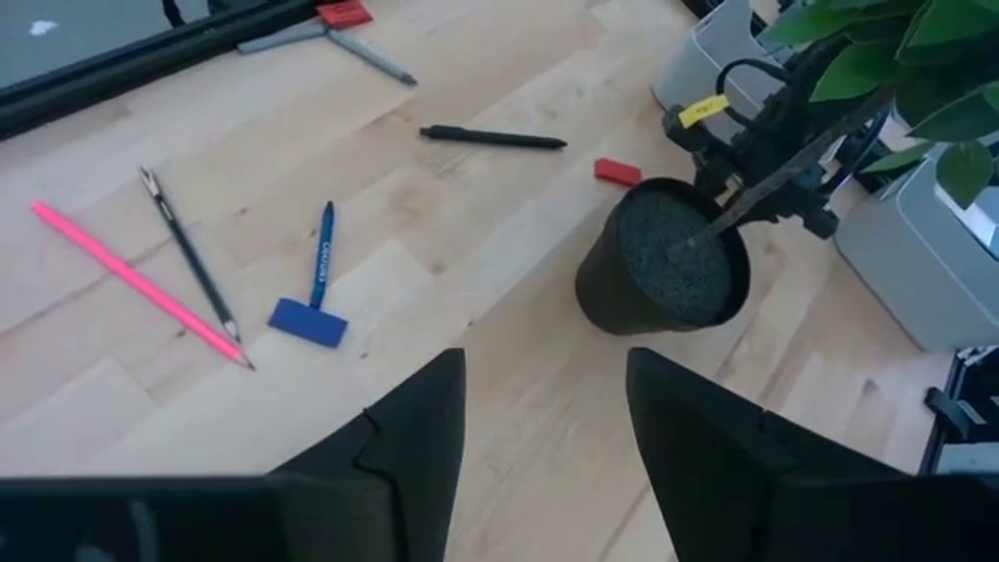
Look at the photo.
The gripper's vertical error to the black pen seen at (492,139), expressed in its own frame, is 2.3 cm up.
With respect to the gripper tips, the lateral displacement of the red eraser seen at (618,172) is 10.5 cm to the right.
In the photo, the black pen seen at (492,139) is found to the left of the gripper.
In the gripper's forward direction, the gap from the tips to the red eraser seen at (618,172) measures 42.4 cm.
